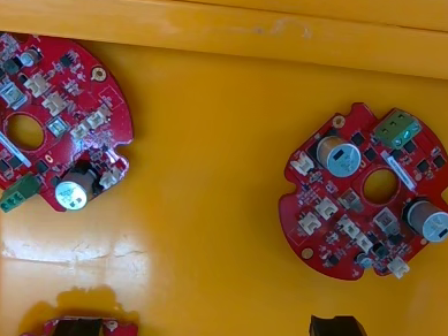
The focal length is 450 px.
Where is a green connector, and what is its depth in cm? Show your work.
Location: (25, 188)
Edges: (0, 207), (37, 179)
Apparent span = sqrt((37 - 0)^2 + (207 - 179)^2) = 46 px
True span: about 2.1 cm
Depth = focal length * true span / apparent span = 450 * 2.1 / 46 = 20.5 cm
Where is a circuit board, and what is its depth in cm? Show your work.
Location: (327, 223)
Edges: (310, 265), (419, 120)
Apparent span = sqrt((419 - 310)^2 + (265 - 120)^2) = 181 px
True span: about 9.0 cm
Depth = focal length * true span / apparent span = 450 * 9.0 / 181 = 22.4 cm
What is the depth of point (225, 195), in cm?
23.4
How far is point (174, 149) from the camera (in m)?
0.225
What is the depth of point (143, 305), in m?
0.258
